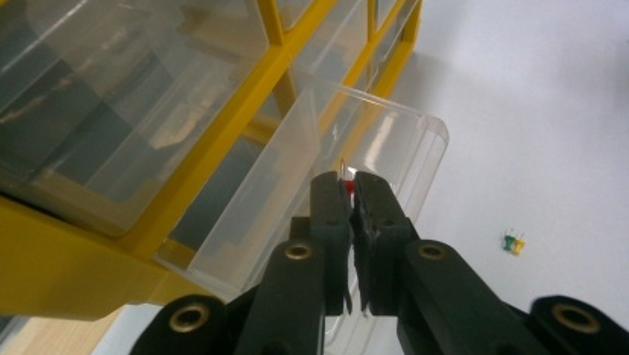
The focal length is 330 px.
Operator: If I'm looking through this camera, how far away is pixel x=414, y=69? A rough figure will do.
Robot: Approximately 43 cm.
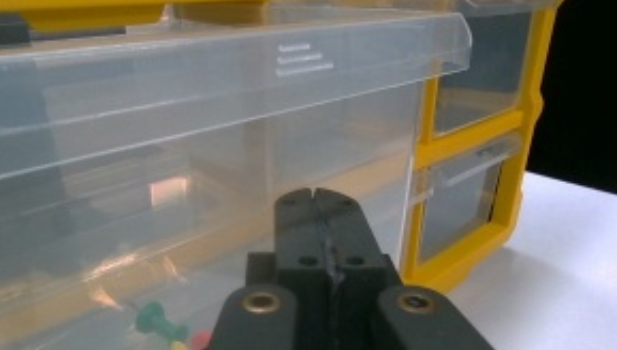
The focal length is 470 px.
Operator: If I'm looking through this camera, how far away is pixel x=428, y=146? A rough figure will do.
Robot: Approximately 28 cm.
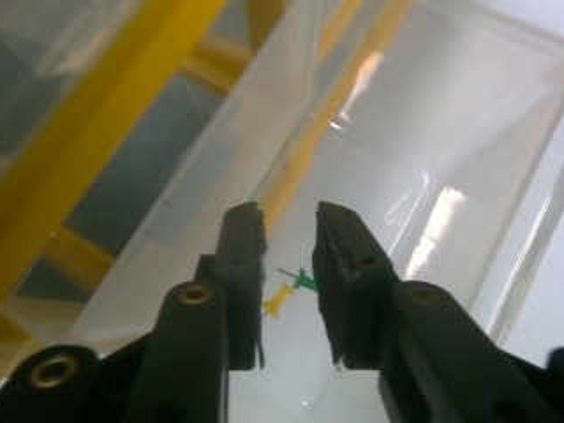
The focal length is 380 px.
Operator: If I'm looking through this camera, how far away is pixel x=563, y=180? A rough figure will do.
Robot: Approximately 30 cm.
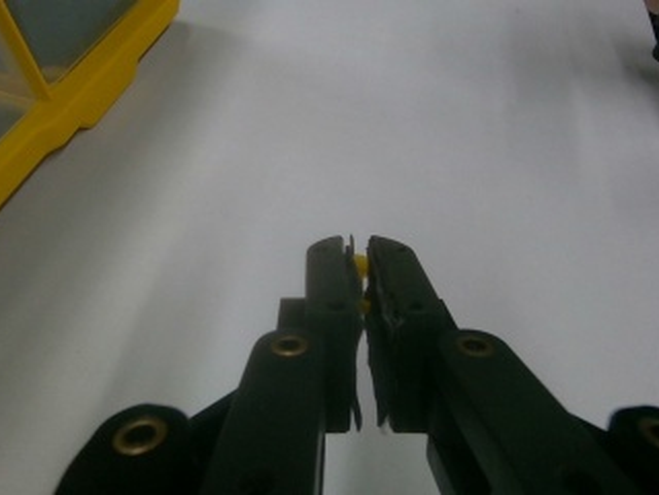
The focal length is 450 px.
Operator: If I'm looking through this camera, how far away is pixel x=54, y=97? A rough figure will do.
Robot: Approximately 23 cm.
